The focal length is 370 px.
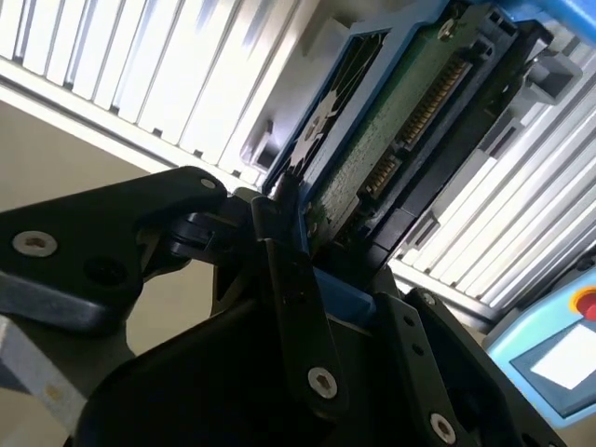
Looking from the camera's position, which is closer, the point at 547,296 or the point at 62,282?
the point at 62,282

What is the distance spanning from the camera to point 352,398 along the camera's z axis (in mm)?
76

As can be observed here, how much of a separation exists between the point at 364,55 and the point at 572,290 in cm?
37.1

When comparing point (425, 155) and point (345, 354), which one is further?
point (425, 155)

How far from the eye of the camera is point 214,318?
0.262 feet

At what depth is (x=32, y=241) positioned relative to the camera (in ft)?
0.22

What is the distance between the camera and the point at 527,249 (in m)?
0.40

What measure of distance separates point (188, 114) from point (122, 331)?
0.30m

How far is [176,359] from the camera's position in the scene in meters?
0.07

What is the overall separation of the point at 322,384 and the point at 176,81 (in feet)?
1.04

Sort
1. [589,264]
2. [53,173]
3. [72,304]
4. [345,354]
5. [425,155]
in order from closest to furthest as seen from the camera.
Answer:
[72,304], [345,354], [425,155], [53,173], [589,264]

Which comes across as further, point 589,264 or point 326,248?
point 589,264

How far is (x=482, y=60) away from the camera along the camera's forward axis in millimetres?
100

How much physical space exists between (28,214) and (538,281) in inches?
19.18

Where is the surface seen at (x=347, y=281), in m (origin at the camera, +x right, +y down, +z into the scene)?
(0.017, 0.019, 0.120)

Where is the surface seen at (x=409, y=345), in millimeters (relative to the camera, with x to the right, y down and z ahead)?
(27, 29, 88)

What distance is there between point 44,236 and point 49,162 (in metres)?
0.35

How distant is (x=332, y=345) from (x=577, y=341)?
18.77 inches

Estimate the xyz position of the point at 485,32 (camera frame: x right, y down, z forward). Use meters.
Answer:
(0.051, -0.051, 0.098)

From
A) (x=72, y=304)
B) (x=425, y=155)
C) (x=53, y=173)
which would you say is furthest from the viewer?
(x=53, y=173)

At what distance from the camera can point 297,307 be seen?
8.1 cm

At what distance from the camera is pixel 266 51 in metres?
0.31

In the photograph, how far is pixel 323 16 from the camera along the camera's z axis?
0.973ft
